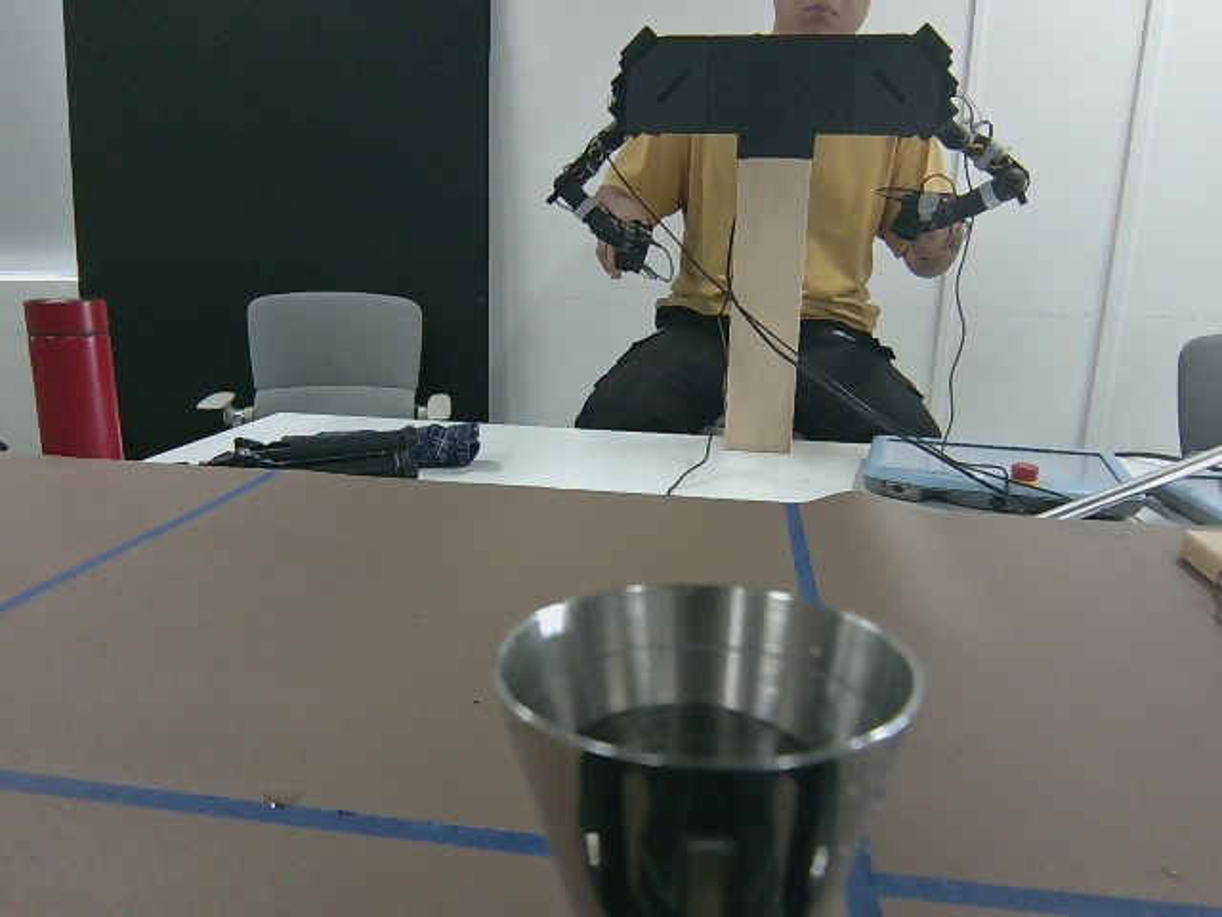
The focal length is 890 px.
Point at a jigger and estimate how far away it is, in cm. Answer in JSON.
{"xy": [655, 803], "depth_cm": 18.0}
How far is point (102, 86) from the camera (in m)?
2.37
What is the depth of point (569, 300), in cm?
256.4
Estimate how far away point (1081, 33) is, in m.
2.23
